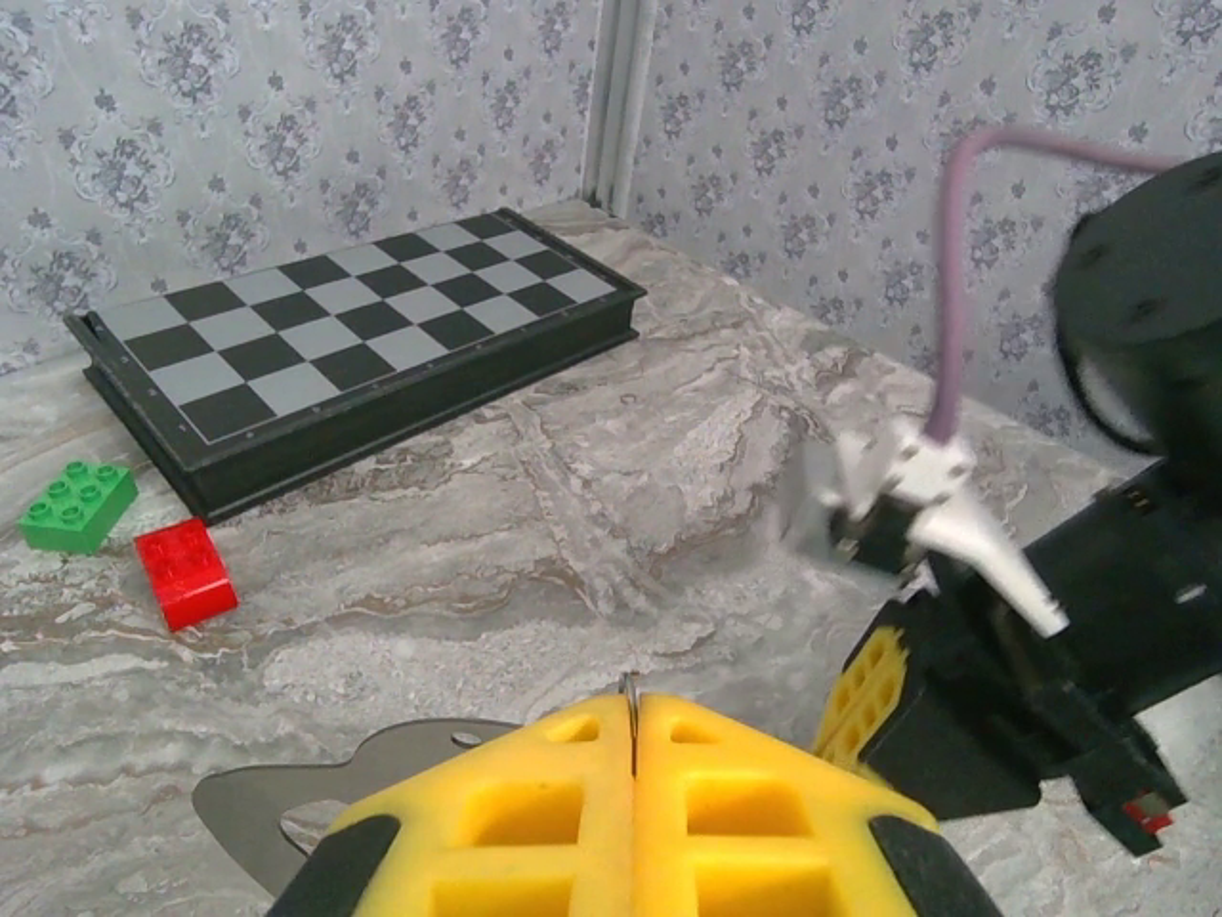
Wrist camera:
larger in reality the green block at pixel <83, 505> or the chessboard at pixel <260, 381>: chessboard
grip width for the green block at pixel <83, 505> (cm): 3.6
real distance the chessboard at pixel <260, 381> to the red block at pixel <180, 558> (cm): 12.5
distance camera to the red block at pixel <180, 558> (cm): 37.0
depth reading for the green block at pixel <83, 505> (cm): 38.7
